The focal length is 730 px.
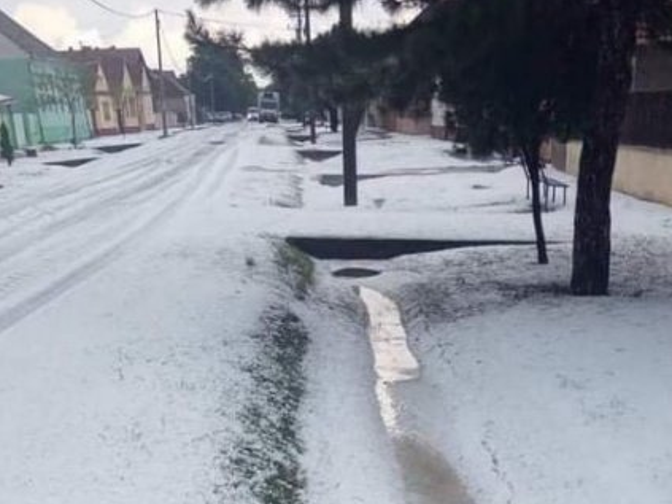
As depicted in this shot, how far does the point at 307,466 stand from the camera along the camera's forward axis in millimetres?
4818

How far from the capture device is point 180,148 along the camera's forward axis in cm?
3169

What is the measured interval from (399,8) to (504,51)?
43.3 inches

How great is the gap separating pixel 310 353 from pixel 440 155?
68.2ft

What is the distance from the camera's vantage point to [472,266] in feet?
31.8

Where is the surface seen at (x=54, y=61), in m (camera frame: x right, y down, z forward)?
(-12.93, -8.78, 34.23)

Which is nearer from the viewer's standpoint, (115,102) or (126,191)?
(126,191)

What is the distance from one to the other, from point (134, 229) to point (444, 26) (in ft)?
24.1

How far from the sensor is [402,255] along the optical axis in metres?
11.1

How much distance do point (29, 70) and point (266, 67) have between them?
27507mm

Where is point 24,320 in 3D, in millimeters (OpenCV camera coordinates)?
(-2789, 614, 6675)

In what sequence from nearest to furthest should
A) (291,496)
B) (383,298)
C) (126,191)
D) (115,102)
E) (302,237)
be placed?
(291,496)
(383,298)
(302,237)
(126,191)
(115,102)

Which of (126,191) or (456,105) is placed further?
(126,191)

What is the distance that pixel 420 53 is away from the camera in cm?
587

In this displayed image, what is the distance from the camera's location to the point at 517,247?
35.0 ft

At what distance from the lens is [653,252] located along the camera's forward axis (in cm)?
959

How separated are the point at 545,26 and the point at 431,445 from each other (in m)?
3.79

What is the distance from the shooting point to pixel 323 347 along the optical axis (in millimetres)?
7295

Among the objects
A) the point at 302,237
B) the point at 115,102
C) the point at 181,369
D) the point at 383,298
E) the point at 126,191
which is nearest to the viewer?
the point at 181,369

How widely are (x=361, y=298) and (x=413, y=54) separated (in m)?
4.05

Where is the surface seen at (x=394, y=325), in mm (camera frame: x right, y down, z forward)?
(673, 835, 8271)

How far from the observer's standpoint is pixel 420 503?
443cm

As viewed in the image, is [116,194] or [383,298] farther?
[116,194]
